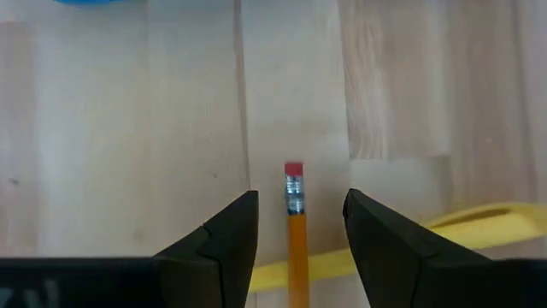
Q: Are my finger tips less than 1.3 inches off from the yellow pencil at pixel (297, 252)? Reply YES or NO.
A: YES
